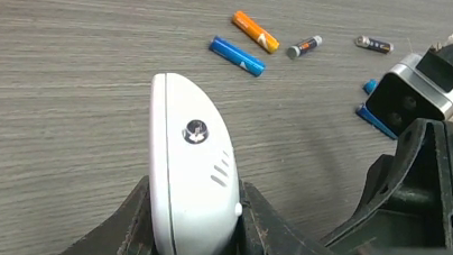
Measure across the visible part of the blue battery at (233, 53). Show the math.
Physical size ≈ 4.2 cm
Endpoints: (212, 41), (262, 71)
Size in the image = √((262 - 212)² + (71 - 41)²) = 58 px
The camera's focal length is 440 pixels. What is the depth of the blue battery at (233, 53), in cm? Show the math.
Distance = focal length · physical size / size in the image = 440 · 4.2 / 58 = 31.9 cm
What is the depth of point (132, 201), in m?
0.125
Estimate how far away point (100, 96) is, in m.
0.255
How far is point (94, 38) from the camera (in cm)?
27.7
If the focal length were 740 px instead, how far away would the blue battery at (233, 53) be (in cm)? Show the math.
Distance = focal length · physical size / size in the image = 740 · 4.2 / 58 = 53.6 cm
